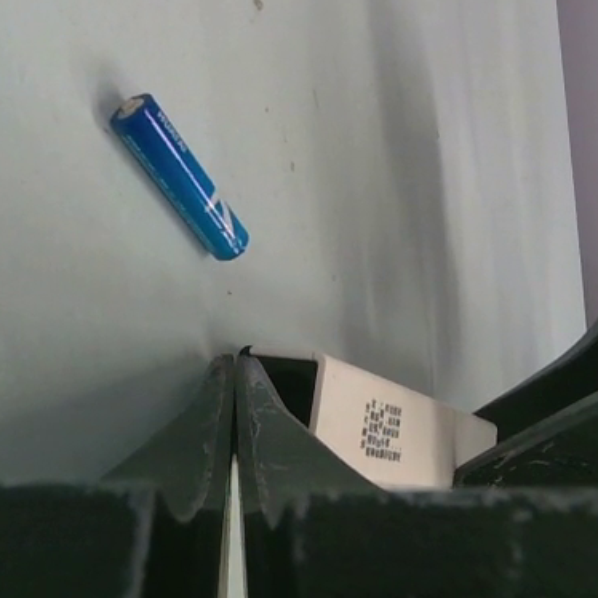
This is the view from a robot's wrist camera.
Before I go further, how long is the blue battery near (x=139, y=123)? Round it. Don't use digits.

four centimetres

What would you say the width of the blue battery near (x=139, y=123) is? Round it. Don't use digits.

one centimetre

